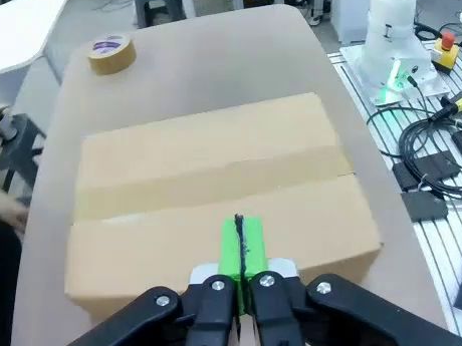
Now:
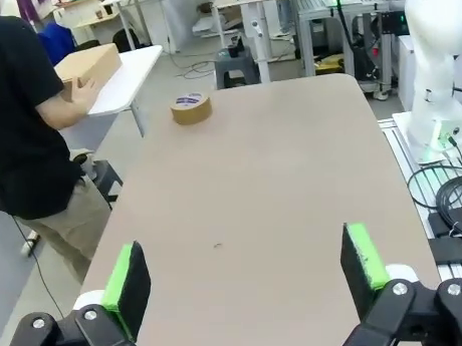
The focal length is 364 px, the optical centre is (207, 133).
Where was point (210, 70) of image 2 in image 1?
[128, 1]
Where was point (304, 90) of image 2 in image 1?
[241, 26]
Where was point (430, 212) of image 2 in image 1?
[394, 161]
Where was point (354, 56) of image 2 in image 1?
out of view
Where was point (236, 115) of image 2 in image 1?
[165, 59]
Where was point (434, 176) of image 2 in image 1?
[393, 119]
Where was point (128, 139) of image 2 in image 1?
[47, 84]
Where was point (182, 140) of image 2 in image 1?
[104, 95]
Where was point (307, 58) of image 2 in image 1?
out of view
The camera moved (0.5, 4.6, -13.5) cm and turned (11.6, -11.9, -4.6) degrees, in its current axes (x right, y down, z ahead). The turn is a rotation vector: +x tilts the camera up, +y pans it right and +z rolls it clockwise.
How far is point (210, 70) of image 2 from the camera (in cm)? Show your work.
In image 1: (128, 1)
Lens distortion: too large to triangulate
Estimated depth ≈ 343.4 cm
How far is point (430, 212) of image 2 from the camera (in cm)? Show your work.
In image 1: (394, 161)
Lens distortion: too large to triangulate
Estimated depth ≈ 70.3 cm
